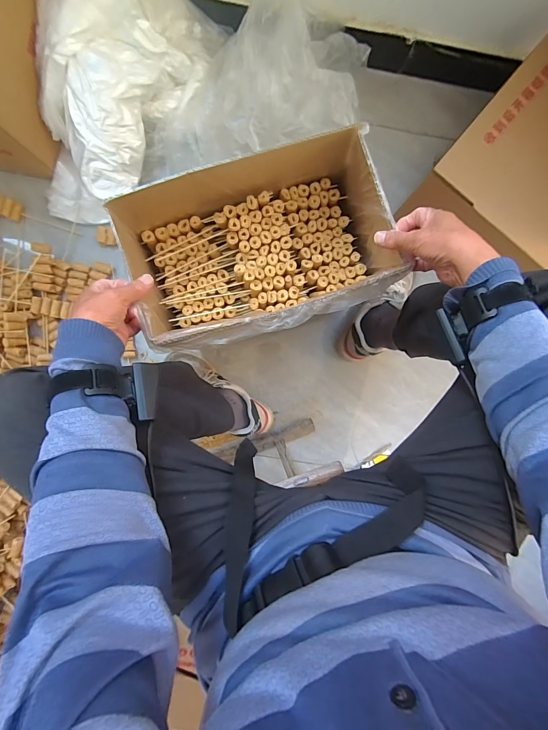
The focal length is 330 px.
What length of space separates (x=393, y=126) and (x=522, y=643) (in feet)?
3.098

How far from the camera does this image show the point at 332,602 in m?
0.259

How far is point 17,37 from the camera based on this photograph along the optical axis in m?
0.569

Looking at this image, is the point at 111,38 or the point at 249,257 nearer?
the point at 249,257

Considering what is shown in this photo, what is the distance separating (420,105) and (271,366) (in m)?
0.694

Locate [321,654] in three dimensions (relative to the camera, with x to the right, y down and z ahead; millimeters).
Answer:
(31, 188, 215)

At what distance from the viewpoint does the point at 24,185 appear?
2.364 ft

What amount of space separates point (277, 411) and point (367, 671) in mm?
613

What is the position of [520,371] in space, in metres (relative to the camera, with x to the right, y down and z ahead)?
(0.229, 0.006, 0.308)

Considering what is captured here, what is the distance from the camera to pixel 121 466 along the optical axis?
1.017 ft

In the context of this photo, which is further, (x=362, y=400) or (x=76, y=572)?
(x=362, y=400)

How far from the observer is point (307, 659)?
0.216m

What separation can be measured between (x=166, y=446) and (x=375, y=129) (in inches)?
32.88

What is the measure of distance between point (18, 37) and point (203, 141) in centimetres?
33.2

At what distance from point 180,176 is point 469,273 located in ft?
1.246

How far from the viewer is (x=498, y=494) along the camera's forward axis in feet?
1.159

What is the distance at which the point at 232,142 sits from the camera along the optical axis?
0.644 m

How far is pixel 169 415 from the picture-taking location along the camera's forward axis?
19.39 inches

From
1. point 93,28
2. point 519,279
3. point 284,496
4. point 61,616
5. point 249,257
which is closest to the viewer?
point 61,616

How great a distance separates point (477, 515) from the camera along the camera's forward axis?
36.6cm

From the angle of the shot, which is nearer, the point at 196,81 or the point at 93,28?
the point at 93,28

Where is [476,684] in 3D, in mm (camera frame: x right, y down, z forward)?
(116, 183, 190)

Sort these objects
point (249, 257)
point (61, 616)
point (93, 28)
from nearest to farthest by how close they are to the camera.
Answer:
point (61, 616) → point (249, 257) → point (93, 28)
